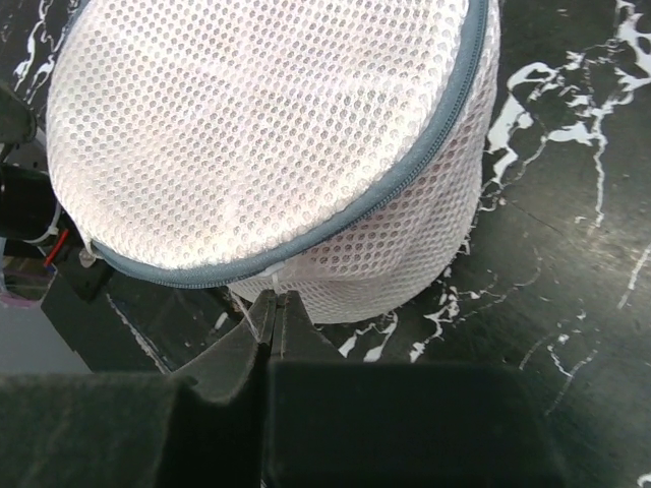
the depth at the blue-grey zip at pixel (398, 183)?

12.4 cm

the depth at point (292, 208)?

12.7 cm

the depth at point (574, 95)?

22.7 cm

the depth at point (527, 258)?

22.6 cm

the depth at point (374, 106)?

13.0 cm

